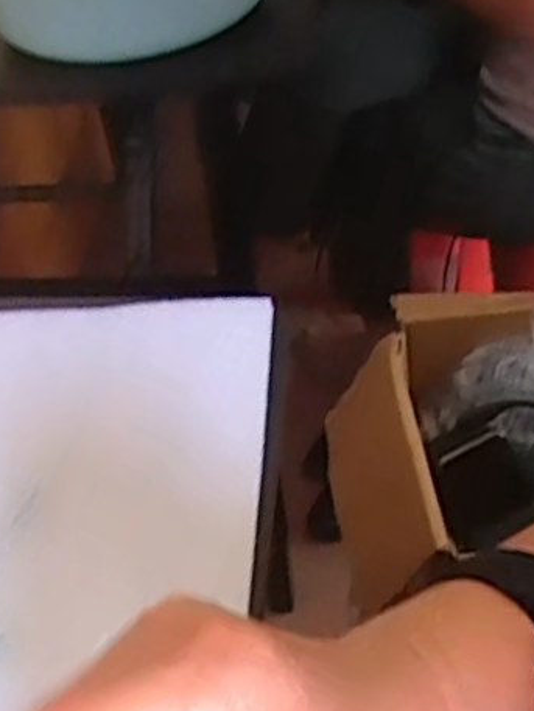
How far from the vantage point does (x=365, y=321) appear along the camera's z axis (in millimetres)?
1413

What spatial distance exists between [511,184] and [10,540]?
0.721m

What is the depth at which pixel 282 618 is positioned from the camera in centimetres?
120.7

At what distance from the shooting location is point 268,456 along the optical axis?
411 mm

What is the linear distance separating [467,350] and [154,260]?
11.67 inches

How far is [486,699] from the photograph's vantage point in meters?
0.297

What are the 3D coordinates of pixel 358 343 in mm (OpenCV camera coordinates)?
(141, -20, 1465)

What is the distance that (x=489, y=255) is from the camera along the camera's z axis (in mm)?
1089

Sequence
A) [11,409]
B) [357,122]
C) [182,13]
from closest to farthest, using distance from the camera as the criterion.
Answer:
[11,409] → [182,13] → [357,122]

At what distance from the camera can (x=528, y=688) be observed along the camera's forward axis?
12.13 inches

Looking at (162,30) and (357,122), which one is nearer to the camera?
(162,30)

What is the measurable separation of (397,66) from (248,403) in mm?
677

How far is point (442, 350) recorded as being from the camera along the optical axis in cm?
72.6

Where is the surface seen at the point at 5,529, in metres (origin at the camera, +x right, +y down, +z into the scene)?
(-0.106, 0.070, 0.378)

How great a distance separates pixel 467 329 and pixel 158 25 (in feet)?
1.088

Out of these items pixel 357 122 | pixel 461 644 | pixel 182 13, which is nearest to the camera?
pixel 461 644

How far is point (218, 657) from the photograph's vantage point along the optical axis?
24.2 cm

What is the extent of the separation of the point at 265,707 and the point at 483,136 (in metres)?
0.789

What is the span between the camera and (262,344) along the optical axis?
1.437 feet

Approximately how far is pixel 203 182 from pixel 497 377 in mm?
287

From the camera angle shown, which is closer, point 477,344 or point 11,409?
point 11,409

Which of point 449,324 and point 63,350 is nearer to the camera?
point 63,350

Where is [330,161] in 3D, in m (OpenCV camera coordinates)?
(0.066, -0.203, 0.977)
